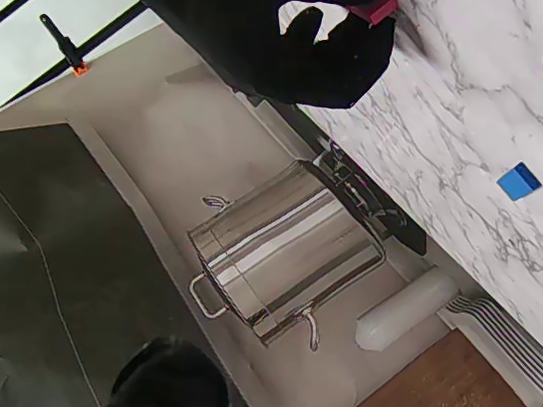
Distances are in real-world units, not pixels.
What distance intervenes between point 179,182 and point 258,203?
0.167m

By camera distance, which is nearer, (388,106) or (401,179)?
(388,106)

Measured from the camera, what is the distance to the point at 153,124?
1151 millimetres

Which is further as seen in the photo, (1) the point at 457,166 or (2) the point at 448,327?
(2) the point at 448,327

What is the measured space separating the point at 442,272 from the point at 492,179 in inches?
15.85

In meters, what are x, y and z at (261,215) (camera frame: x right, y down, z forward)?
(-0.011, 0.022, 0.948)

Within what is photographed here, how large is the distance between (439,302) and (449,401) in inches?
5.59

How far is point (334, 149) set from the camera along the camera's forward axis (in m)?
0.966

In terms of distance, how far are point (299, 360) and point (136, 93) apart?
669mm

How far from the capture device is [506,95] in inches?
11.28

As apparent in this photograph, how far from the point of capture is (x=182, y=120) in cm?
113.3

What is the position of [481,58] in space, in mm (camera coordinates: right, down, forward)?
(113, -79, 283)

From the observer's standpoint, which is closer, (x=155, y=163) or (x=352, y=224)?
(x=352, y=224)

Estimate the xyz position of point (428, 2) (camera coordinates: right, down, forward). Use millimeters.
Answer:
(87, -110, 297)

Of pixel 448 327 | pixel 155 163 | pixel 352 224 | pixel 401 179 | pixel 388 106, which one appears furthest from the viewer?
pixel 155 163

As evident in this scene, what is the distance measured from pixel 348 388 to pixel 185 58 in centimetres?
76.3

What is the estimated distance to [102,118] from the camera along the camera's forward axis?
1184 mm

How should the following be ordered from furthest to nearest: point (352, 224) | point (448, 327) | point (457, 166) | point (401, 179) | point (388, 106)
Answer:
point (352, 224), point (448, 327), point (401, 179), point (388, 106), point (457, 166)

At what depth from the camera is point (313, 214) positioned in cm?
91.4

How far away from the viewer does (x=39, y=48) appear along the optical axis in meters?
3.306

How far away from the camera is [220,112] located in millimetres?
1116

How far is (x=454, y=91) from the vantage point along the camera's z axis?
1.127 ft

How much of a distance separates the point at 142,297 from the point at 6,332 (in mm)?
213
